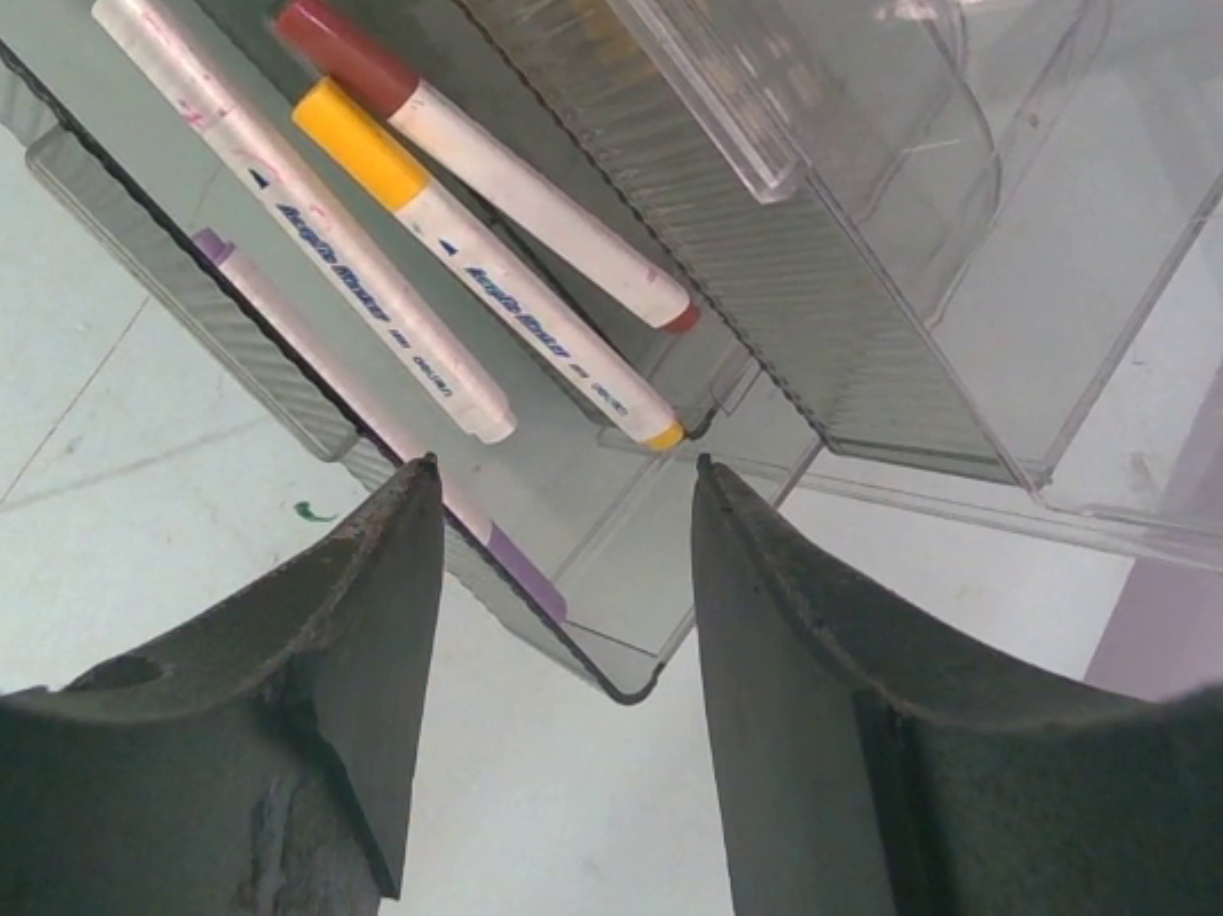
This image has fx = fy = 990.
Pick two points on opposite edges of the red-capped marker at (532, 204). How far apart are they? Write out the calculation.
Real size ~ 12.0 cm
Edges: (285, 5), (686, 328)
Size in pixels = sqrt((686 - 285)**2 + (328 - 5)**2) = 515 px
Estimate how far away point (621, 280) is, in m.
0.24
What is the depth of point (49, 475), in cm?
24.3
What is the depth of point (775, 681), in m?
0.09
